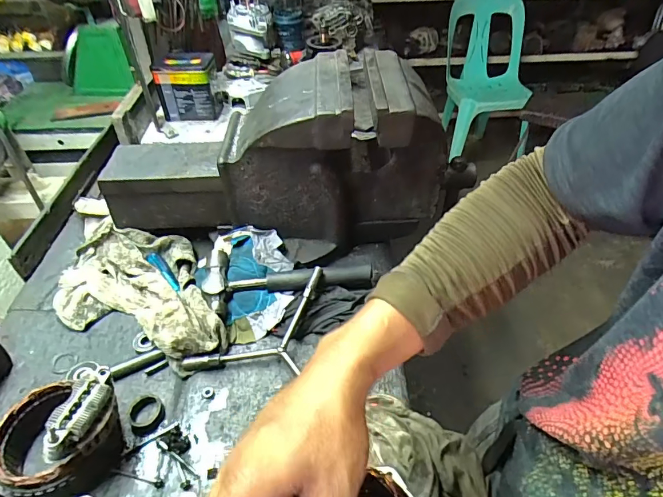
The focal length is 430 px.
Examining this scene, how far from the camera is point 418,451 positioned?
1.398 ft

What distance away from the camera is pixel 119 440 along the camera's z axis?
0.48 metres

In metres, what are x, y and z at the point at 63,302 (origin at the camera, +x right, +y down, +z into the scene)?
(-0.401, 0.081, 0.635)

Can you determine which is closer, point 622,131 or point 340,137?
point 622,131

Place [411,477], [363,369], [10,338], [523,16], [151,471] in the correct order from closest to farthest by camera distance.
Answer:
[363,369], [411,477], [151,471], [10,338], [523,16]

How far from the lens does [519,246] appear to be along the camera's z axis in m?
0.31

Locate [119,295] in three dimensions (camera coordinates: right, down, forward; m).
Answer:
(-0.322, 0.072, 0.646)

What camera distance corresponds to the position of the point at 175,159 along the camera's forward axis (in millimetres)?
669

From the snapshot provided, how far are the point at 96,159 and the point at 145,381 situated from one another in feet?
1.74

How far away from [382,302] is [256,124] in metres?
0.40

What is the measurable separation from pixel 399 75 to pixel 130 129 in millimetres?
628

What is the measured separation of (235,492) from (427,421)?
11.98 inches

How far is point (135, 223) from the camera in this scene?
0.69 m

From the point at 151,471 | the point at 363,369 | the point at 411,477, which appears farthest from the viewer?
the point at 151,471

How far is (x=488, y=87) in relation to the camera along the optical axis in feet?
7.89

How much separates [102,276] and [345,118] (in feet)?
1.47

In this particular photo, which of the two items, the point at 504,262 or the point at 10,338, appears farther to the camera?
the point at 10,338

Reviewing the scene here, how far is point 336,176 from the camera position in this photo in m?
0.60

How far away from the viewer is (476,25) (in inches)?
90.68

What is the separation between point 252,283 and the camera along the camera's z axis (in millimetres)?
623

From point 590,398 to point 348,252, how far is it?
45.5 centimetres

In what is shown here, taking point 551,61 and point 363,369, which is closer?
point 363,369

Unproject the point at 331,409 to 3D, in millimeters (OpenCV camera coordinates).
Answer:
(0, 92, 242)
